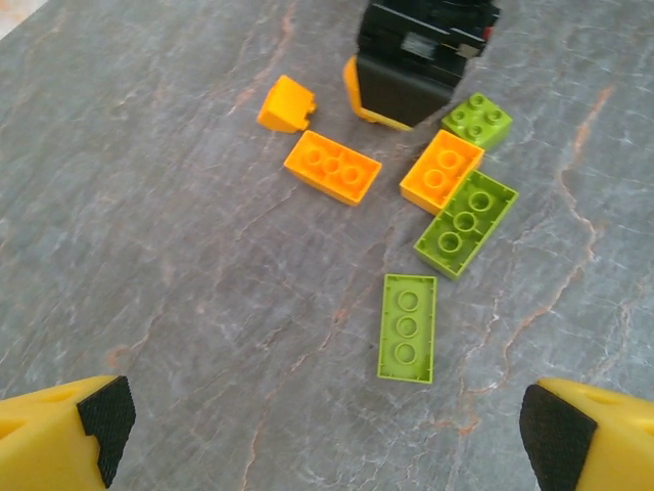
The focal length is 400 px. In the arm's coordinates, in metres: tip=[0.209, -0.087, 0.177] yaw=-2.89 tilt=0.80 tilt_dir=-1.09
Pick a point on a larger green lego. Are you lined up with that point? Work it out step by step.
Larger green lego: pixel (467, 221)
Where the gripper would land if lowered straight down: (392, 386)
Gap right in the image ≈ 0.053 m
Gap up in the image ≈ 0.098 m
Image right, in the arm's axes = (cos(yaw), sin(yaw)) = (cos(-2.89), sin(-2.89)) = (-0.969, -0.249)
Image up, in the arm's axes = (-sin(yaw), cos(yaw)) = (0.249, -0.969)
Move = gap right * image right + gap up * image up = 0.053 * (-0.969, -0.249) + 0.098 * (0.249, -0.969) = (-0.027, -0.108) m
New position = tip + move = (0.209, -0.087) + (-0.027, -0.108) = (0.182, -0.195) m
Length of the move = sqrt((-0.027)^2 + (-0.108)^2) = 0.111 m
Lined up (within 0.02 m)? 0.111 >= 0.02, so no
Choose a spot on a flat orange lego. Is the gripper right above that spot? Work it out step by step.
Flat orange lego: pixel (441, 170)
Where the gripper would land if lowered straight down: (392, 386)
Gap right in the image ≈ 0.041 m
Gap up in the image ≈ 0.132 m
Image right, in the arm's axes = (cos(yaw), sin(yaw)) = (cos(-2.89), sin(-2.89)) = (-0.969, -0.249)
Image up, in the arm's axes = (-sin(yaw), cos(yaw)) = (0.249, -0.969)
Move = gap right * image right + gap up * image up = 0.041 * (-0.969, -0.249) + 0.132 * (0.249, -0.969) = (-0.007, -0.138) m
New position = tip + move = (0.209, -0.087) + (-0.007, -0.138) = (0.202, -0.225) m
Length of the move = sqrt((-0.007)^2 + (-0.138)^2) = 0.138 m
Lined up (within 0.02 m)? 0.138 >= 0.02, so no
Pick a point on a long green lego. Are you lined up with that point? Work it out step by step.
Long green lego: pixel (408, 327)
Where the gripper would land if lowered straight down: (392, 386)
Gap right in the image ≈ 0.012 m
Gap up in the image ≈ 0.034 m
Image right, in the arm's axes = (cos(yaw), sin(yaw)) = (cos(-2.89), sin(-2.89)) = (-0.969, -0.249)
Image up, in the arm's axes = (-sin(yaw), cos(yaw)) = (0.249, -0.969)
Move = gap right * image right + gap up * image up = 0.012 * (-0.969, -0.249) + 0.034 * (0.249, -0.969) = (-0.003, -0.036) m
New position = tip + move = (0.209, -0.087) + (-0.003, -0.036) = (0.206, -0.123) m
Length of the move = sqrt((-0.003)^2 + (-0.036)^2) = 0.036 m
Lined up (within 0.02 m)? 0.036 >= 0.02, so no
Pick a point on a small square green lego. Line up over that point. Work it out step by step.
Small square green lego: pixel (477, 120)
Where the gripper would land if lowered straight down: (392, 386)
Gap right in the image ≈ 0.068 m
Gap up in the image ≈ 0.166 m
Image right, in the arm's axes = (cos(yaw), sin(yaw)) = (cos(-2.89), sin(-2.89)) = (-0.969, -0.249)
Image up, in the arm's axes = (-sin(yaw), cos(yaw)) = (0.249, -0.969)
Move = gap right * image right + gap up * image up = 0.068 * (-0.969, -0.249) + 0.166 * (0.249, -0.969) = (-0.025, -0.178) m
New position = tip + move = (0.209, -0.087) + (-0.025, -0.178) = (0.184, -0.265) m
Length of the move = sqrt((-0.025)^2 + (-0.178)^2) = 0.180 m
Already lined up (within 0.02 m)? 0.180 >= 0.02, so no
